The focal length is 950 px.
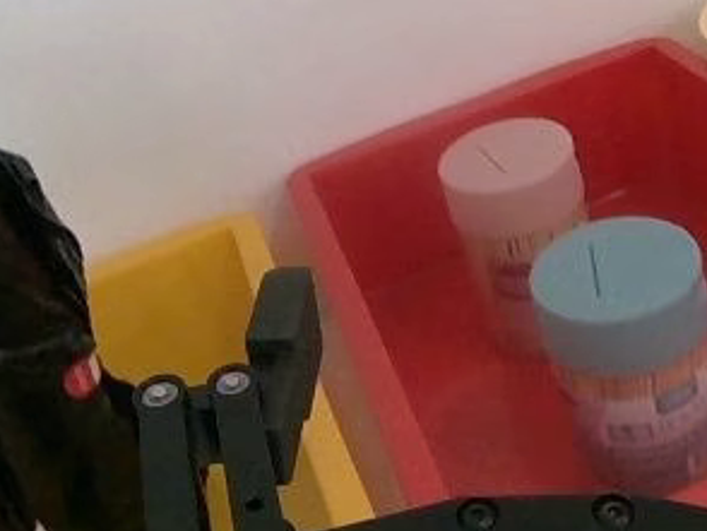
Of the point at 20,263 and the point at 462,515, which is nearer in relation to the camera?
the point at 462,515

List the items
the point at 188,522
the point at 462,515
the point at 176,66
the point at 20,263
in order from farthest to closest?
the point at 176,66
the point at 20,263
the point at 188,522
the point at 462,515

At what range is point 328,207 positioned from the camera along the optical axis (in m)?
0.416

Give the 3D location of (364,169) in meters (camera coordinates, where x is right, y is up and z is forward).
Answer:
(0.006, 0.042, 0.414)

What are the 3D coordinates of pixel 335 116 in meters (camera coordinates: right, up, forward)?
(-0.007, 0.064, 0.411)

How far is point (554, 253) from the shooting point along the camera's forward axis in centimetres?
28.8

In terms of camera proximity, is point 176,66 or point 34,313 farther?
point 176,66

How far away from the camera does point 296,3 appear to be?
1.264ft

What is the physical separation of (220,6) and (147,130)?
57mm

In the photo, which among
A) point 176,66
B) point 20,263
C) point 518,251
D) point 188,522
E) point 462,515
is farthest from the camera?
point 176,66

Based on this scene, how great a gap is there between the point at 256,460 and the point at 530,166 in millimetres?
215

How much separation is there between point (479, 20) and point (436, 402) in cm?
16.9

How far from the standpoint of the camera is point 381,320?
0.421m

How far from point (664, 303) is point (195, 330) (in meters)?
0.218

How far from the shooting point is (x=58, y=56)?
36.3 cm

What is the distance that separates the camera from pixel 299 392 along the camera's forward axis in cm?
16.3

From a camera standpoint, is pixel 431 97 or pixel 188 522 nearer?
pixel 188 522

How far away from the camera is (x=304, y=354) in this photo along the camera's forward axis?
16.7 centimetres

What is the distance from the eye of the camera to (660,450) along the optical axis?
0.921 ft

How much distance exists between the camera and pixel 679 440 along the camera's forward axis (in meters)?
0.280

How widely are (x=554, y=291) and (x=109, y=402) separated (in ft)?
0.434

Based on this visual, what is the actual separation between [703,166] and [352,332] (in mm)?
194

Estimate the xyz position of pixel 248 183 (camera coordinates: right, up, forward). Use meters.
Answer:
(-0.043, 0.035, 0.409)
